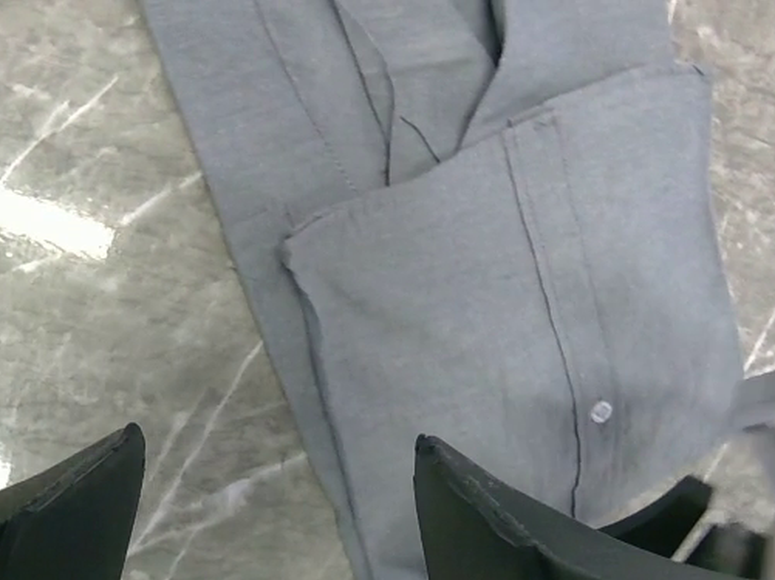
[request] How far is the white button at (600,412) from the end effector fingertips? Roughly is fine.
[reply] ~0.22 m.
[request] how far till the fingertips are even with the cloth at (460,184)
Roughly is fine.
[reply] ~0.16 m.
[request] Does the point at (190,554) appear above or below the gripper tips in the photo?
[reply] Below.
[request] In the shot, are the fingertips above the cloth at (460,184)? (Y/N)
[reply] N.
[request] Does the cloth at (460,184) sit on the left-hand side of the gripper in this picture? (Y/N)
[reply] N.
